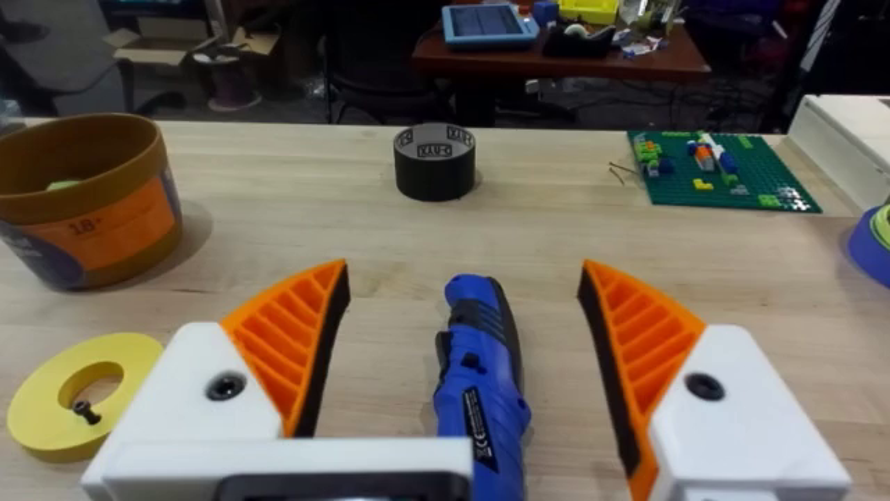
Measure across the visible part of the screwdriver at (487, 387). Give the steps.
Actual span ≈ 5.3 cm
Opposite edges: (435, 387), (522, 387)
Span in pixels = 522 - 435 = 87 px
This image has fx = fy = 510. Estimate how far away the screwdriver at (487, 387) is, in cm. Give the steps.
Depth = focal length × actual span / span in pixels = 510 × 5.3 / 87 = 31.1 cm
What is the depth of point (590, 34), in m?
1.313
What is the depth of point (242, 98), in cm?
312.1
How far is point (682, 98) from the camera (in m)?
3.059
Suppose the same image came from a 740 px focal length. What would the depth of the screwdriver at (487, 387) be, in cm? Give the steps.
Depth = focal length × actual span / span in pixels = 740 × 5.3 / 87 = 45.1 cm
